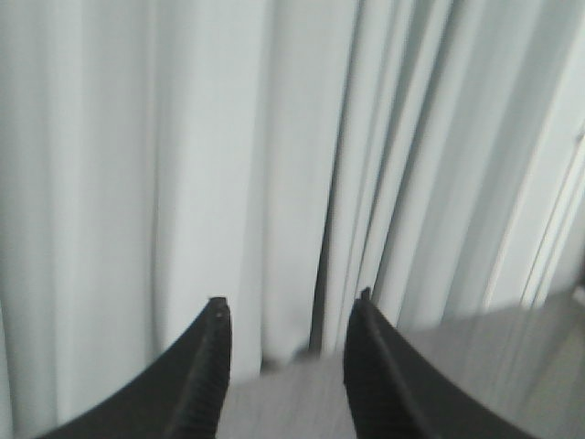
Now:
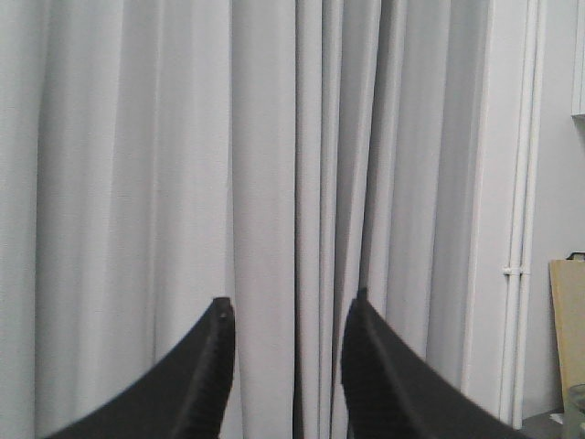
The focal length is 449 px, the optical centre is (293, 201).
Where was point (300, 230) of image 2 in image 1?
[357, 43]
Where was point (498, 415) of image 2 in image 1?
[526, 281]
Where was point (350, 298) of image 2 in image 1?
[404, 143]
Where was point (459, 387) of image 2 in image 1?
[496, 251]
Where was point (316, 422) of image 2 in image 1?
[344, 279]
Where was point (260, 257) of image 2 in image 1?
[298, 76]
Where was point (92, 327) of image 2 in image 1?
[67, 148]
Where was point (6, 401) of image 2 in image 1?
out of view
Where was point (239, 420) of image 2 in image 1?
[259, 273]
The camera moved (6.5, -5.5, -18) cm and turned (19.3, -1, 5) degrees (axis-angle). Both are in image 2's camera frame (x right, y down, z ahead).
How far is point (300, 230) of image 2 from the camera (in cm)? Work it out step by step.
Match in image 1: (357, 43)
Lens distortion: small
With the camera's turn undone = (357, 43) rotated by (-19.3, 1, -5) degrees = (354, 195)
Disparity in x = 354 - 300 = 54 px
Pixels from centre = 354 - 293 = 61 px
Depth = (focal length × move right - pixels from centre × move ahead) / disparity = (449 × 6.5 - 61 × (-18)) / 54 = (2918.5 - (-1098)) / 54 = 4016.5 / 54 = 74.4 cm
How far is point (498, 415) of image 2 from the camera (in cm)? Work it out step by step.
Match in image 1: (526, 281)
Lens distortion: small
With the camera's turn undone = (526, 281) rotated by (-19.3, 1, -5) degrees = (579, 430)
Disparity in x = 579 - 498 = 81 px
Pixels from centre = 579 - 293 = 286 px
Depth = (focal length × move right - pixels from centre × move ahead) / disparity = (449 × 6.5 - 286 × (-18)) / 81 = (2918.5 - (-5148)) / 81 = 8066.5 / 81 = 99.6 cm
